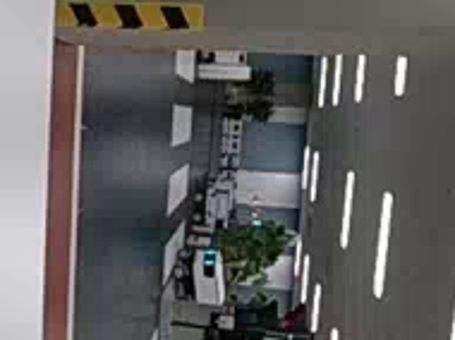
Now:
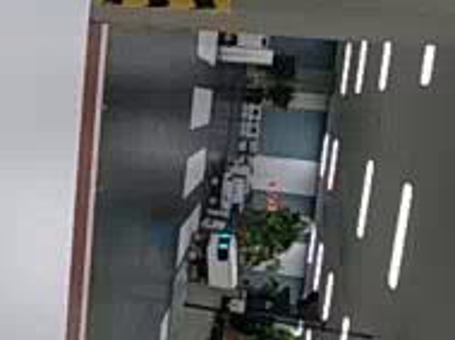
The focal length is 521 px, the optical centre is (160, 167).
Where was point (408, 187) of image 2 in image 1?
[388, 197]
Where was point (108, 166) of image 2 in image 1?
[90, 186]
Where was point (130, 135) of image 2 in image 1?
[111, 154]
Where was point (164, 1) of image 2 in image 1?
[137, 22]
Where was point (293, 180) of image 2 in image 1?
[276, 194]
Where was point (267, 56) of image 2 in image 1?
[245, 72]
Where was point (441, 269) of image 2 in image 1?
[424, 276]
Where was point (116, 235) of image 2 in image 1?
[100, 256]
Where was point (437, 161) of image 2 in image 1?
[414, 169]
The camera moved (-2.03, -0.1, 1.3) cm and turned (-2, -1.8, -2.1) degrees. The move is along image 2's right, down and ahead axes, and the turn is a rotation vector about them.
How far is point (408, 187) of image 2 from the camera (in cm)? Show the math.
Same point in image 1: (388, 197)
Lens distortion: small
Without the rotation = (388, 197) rotated by (2, 1.8, 2.1) degrees = (406, 188)
Parallax in x = 406 - 408 = -2 px, too small to triangulate
Depth by eye ~ 604.6 cm
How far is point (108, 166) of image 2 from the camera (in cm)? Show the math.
Same point in image 1: (90, 186)
Lens distortion: small
Without the rotation = (90, 186) rotated by (2, 1.8, 2.1) degrees = (106, 166)
Parallax in x = 106 - 108 = -2 px, too small to triangulate
Depth by eye ~ 359.8 cm
